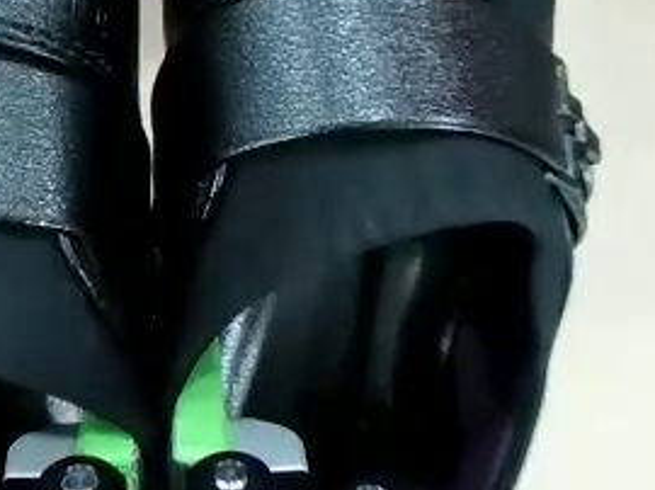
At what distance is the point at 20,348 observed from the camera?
10.3 cm

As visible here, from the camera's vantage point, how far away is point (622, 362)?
453 millimetres

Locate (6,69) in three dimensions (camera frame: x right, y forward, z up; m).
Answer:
(-0.041, 0.107, 0.022)

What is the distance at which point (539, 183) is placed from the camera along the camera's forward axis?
0.117 m

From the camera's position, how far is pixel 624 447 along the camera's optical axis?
1.521 feet

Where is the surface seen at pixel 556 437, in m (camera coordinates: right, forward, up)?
(0.123, 0.452, -0.103)

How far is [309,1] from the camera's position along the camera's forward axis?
0.113 metres

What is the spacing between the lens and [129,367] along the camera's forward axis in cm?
11.7

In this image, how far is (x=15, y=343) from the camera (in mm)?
103

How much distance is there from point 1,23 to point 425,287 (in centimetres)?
7.4

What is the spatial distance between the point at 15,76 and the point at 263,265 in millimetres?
40

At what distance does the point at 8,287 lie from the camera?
4.02 inches

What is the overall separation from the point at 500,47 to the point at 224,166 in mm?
41

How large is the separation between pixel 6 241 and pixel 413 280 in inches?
2.47

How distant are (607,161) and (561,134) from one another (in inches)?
13.03

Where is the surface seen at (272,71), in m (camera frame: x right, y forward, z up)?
(-0.007, 0.113, 0.023)

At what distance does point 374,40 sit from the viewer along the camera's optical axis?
11.2 centimetres
